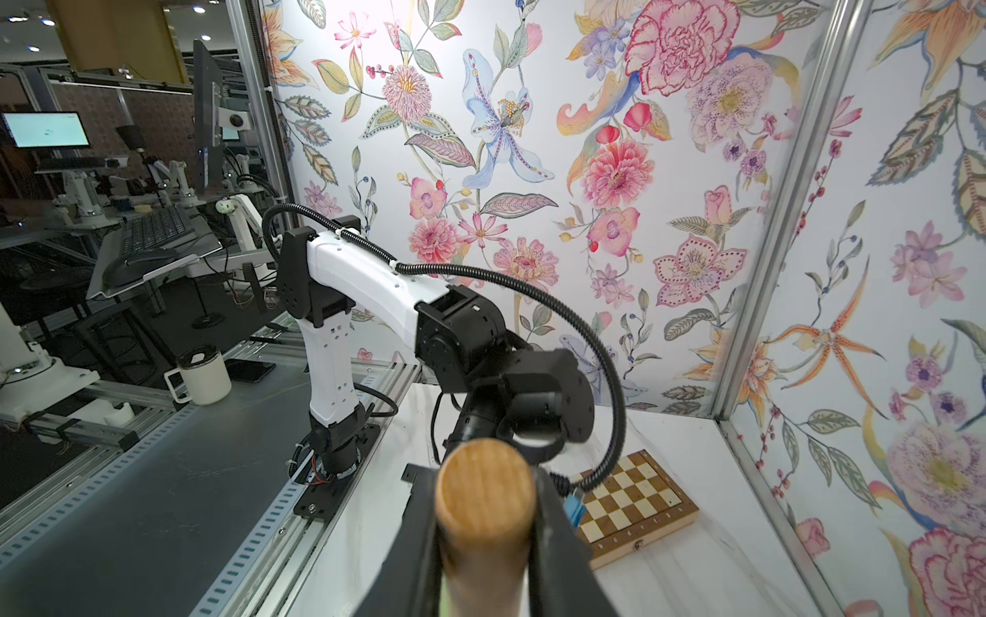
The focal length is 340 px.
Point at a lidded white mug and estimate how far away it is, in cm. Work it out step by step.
Pixel: (202, 376)
Edges: (188, 351), (205, 404)
Apparent span = √((205 - 188)² + (404 - 351)²) = 56 px
True span ≈ 11.8 cm
Depth = focal length · true span / apparent span = 340 · 11.8 / 56 = 71.6 cm
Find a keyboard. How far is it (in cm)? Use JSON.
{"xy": [155, 228], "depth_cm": 71.5}
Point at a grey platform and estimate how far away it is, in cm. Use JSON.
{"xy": [159, 481], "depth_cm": 62.7}
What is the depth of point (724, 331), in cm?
75.2
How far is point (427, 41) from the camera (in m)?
0.637
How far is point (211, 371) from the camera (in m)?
0.766
